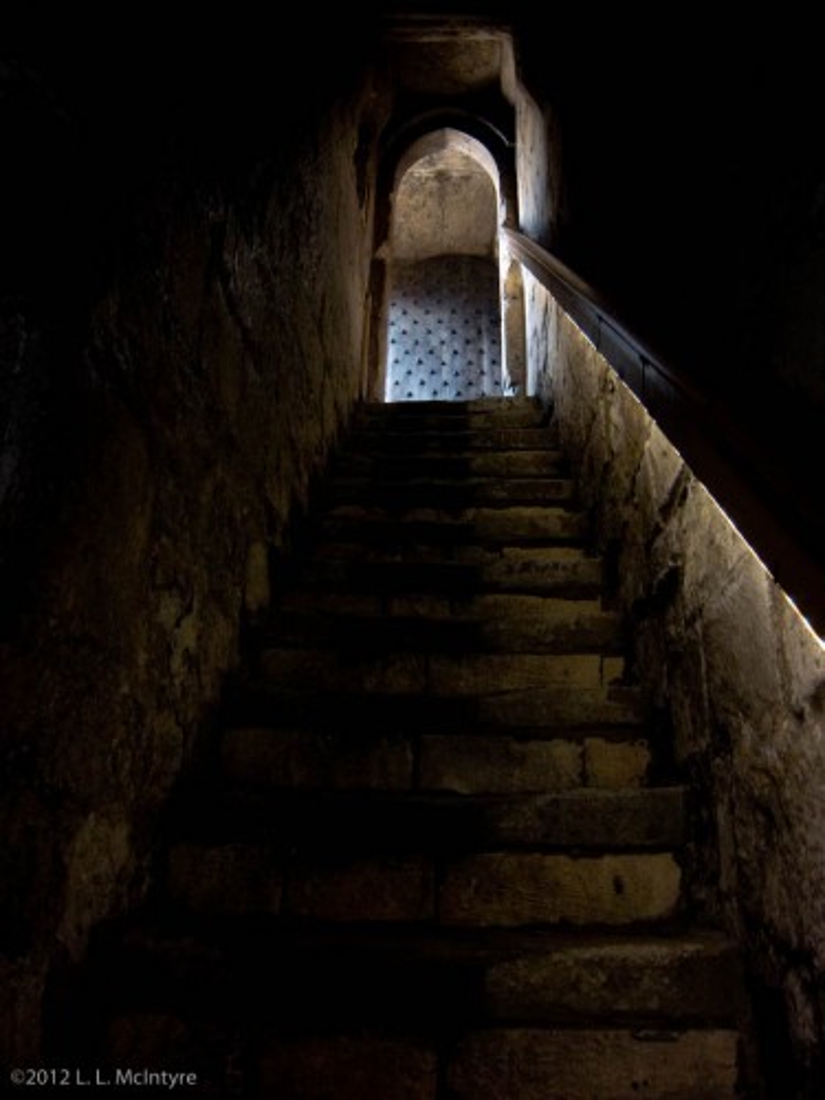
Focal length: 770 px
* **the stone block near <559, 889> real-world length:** 0.45 m
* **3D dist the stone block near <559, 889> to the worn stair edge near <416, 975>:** 0.32 m
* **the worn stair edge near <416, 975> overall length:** 1.06 m
